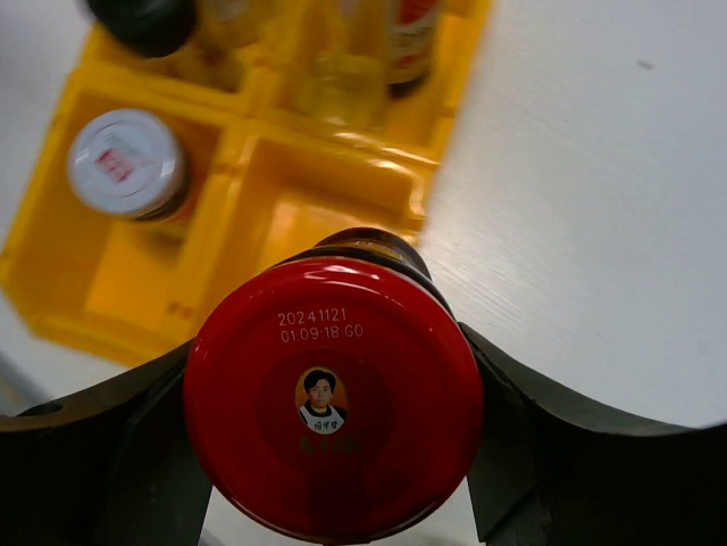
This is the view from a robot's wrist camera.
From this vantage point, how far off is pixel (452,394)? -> 0.091 metres
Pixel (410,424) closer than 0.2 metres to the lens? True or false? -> True
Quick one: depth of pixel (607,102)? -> 0.339 metres
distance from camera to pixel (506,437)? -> 0.088 metres
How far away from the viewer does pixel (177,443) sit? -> 0.098 metres
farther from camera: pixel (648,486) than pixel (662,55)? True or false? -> False
